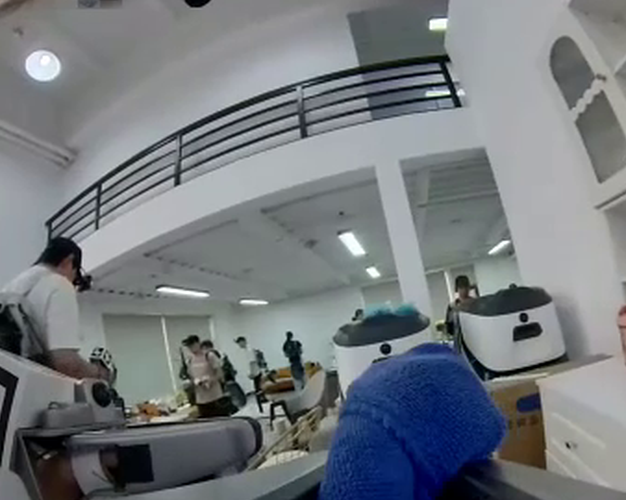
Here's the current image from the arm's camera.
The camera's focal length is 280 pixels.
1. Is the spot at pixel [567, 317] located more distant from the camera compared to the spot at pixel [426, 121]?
no
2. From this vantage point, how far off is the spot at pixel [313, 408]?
5.1 feet
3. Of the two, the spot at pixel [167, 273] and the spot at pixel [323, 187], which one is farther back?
the spot at pixel [167, 273]
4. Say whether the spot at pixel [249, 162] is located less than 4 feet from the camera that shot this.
no
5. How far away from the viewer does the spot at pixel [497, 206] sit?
11.6 feet
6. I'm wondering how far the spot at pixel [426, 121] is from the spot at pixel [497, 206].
6.9 feet
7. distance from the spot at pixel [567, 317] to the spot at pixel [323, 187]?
7.3 feet
